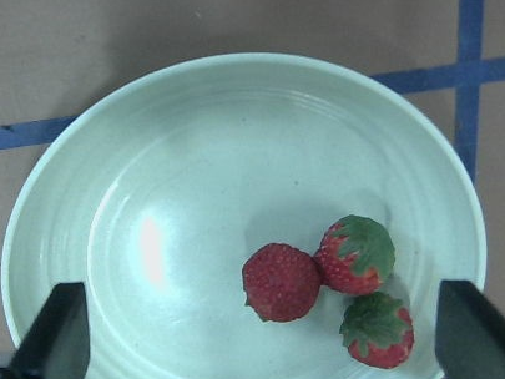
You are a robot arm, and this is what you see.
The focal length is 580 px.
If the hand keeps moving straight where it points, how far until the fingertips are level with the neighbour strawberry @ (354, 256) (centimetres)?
Around 7 cm
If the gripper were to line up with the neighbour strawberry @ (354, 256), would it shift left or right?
Right
